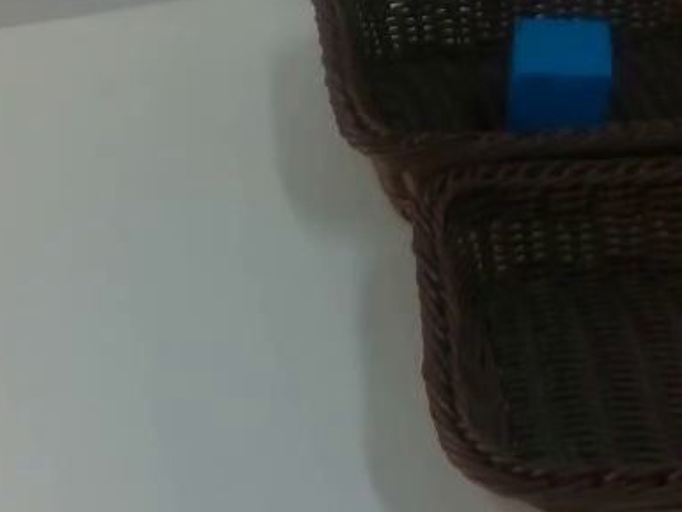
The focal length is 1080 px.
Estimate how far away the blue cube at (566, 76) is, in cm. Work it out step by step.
Actual size ≈ 5.0 cm
Endpoints: (510, 74), (609, 78)
Size in pixels = √((609 - 510)² + (78 - 74)²) = 99 px
Distance from the camera = focal length · actual size / size in pixels = 1080 · 5.0 / 99 = 54.5 cm
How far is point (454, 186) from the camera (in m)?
0.512
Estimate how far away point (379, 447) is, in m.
0.492
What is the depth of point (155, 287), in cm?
56.2
